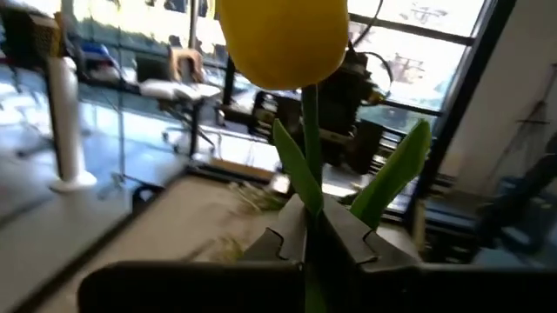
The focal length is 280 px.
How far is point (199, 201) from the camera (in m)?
0.790
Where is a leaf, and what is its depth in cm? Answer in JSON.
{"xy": [403, 166], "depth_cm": 11.2}
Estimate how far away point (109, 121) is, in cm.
338.5
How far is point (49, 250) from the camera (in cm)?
159.4
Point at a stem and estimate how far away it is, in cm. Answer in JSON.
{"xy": [312, 142], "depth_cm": 10.6}
